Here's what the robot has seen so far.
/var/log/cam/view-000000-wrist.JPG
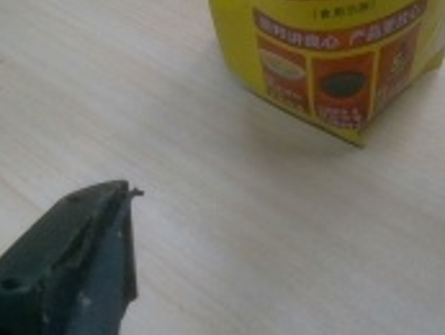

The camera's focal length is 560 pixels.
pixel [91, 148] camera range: 17.4 centimeters
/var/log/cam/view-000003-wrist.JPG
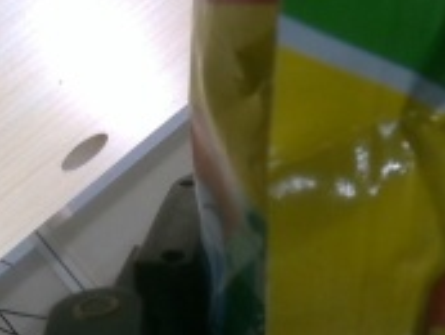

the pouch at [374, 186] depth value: 6.0 centimeters
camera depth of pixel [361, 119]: 5.9 centimeters
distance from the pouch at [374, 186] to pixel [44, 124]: 40.2 centimeters
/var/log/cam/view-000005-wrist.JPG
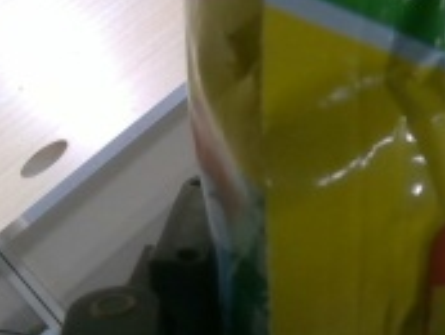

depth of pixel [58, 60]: 40.4 centimeters
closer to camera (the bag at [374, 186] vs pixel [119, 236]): The bag at [374, 186]
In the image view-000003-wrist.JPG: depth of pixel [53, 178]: 53.7 centimeters
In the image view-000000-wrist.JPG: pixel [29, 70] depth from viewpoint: 19.9 centimeters
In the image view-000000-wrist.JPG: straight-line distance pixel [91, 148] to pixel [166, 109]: 2.6 centimeters
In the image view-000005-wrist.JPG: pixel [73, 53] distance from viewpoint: 41.0 centimeters
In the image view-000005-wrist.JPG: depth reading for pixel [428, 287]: 6.4 centimeters
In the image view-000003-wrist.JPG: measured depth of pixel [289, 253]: 6.1 centimeters
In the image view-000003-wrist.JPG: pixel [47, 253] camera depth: 228.2 centimeters
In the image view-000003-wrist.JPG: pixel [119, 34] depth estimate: 39.8 centimeters
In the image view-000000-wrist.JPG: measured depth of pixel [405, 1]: 13.2 centimeters
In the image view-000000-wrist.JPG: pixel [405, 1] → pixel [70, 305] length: 10.5 centimeters
